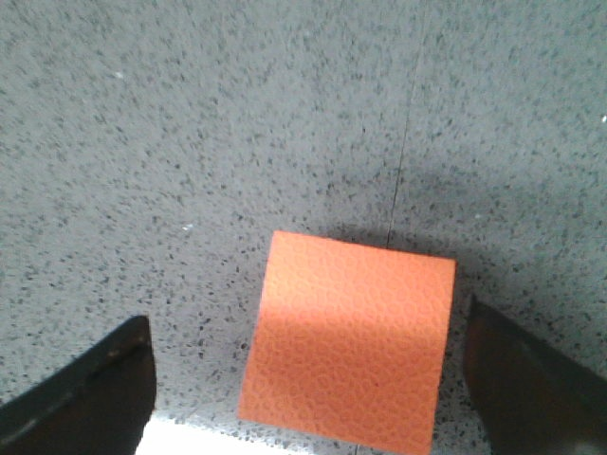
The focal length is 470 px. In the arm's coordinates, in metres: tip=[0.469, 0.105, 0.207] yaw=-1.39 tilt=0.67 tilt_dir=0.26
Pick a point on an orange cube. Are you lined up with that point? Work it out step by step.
Orange cube: at (344, 367)
Going straight down, the gripper lands at: (318, 348)
Error right in the picture ≈ 0.007 m
Error up in the picture ≈ -0.005 m
Picture right, in the arm's axes = (cos(yaw), sin(yaw)) = (cos(-1.39), sin(-1.39)) = (0.180, -0.984)
Picture up, in the arm's axes = (-sin(yaw), cos(yaw)) = (0.984, 0.180)
Move = error right × picture right + error up × picture up = 0.007 × (0.180, -0.984) + (-0.005) × (0.984, 0.180) = (-0.004, -0.008) m
New position = tip + move = (0.469, 0.105) + (-0.004, -0.008) = (0.465, 0.097) m
Length of the move = √((-0.004)² + (-0.008)²) = 0.009 m
Lined up (within 0.02 m)? 0.009 < 0.02, so yes
